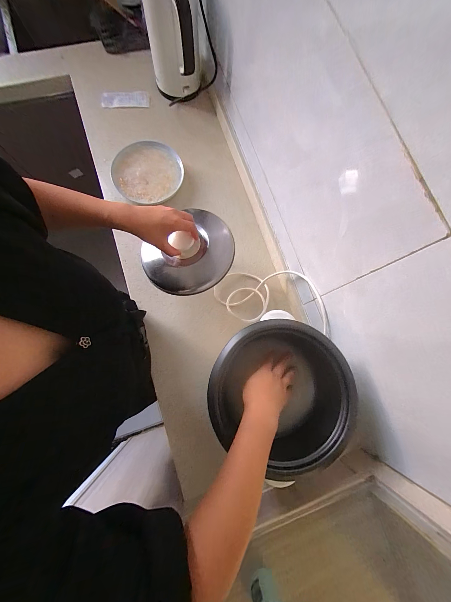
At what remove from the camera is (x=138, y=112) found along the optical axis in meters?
0.751

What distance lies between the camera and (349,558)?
0.399m

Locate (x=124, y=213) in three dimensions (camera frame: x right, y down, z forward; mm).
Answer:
(-172, -148, 394)

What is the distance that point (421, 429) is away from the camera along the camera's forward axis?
1.138 feet

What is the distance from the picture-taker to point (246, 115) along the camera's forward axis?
799 mm

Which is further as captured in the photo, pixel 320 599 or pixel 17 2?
pixel 17 2

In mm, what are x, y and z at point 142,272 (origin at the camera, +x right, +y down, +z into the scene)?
(-221, -76, 616)

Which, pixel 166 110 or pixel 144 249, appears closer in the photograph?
pixel 144 249

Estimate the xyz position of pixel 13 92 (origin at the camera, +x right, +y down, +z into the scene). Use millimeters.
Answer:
(-747, -735, 819)

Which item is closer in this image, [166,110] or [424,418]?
[424,418]

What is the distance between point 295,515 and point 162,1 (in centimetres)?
110.3

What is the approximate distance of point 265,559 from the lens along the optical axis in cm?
39.5

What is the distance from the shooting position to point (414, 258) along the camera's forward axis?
269 mm

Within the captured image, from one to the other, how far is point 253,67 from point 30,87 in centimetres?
77.0

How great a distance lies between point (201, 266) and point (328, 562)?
57.5 cm

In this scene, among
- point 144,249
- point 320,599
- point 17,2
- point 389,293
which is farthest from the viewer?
point 17,2

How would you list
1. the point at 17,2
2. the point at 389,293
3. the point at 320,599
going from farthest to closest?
the point at 17,2, the point at 320,599, the point at 389,293

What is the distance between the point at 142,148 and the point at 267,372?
69.8 cm

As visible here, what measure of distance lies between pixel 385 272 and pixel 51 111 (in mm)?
1217

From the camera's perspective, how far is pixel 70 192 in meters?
0.386

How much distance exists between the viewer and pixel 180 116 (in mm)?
750

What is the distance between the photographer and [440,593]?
35.8cm

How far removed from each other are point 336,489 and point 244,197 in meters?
0.721
